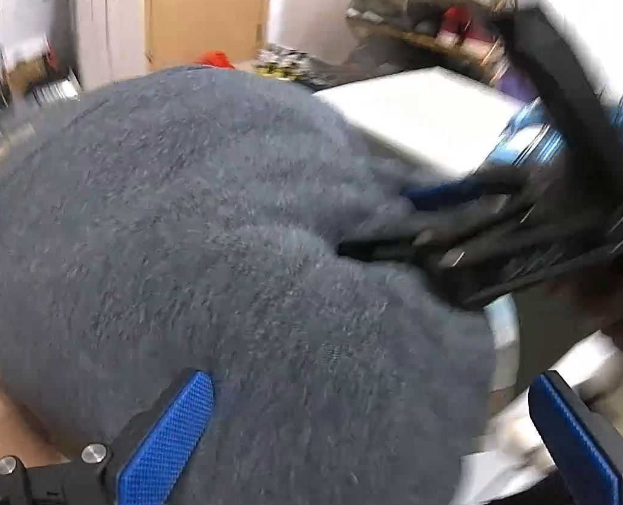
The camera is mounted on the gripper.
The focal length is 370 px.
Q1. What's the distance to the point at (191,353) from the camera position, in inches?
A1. 4.8 in

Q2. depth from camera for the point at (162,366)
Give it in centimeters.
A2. 12.0 cm

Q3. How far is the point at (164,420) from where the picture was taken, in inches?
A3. 3.3 in

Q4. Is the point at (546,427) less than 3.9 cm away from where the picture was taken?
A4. no

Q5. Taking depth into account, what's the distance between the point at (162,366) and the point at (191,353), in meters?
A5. 0.013 m

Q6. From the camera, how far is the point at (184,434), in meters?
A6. 0.094 m

